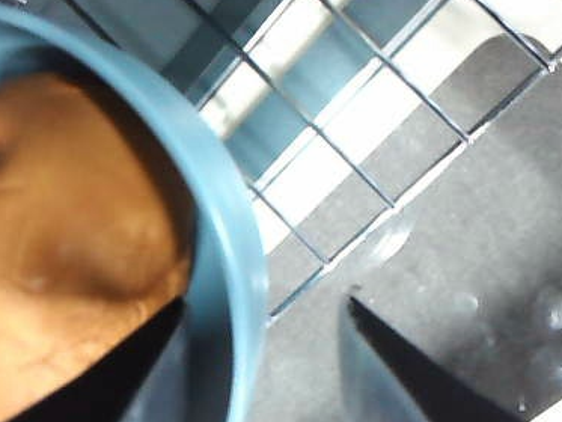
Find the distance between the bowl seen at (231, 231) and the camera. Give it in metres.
0.123 m.

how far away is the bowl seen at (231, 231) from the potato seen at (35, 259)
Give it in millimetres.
38 mm.

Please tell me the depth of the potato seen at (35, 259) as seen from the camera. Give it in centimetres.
12.9 cm.

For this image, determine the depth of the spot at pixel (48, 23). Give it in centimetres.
11.0 cm.

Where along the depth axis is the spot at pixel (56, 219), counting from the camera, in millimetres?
130 mm.

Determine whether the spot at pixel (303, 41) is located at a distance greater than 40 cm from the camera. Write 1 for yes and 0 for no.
0

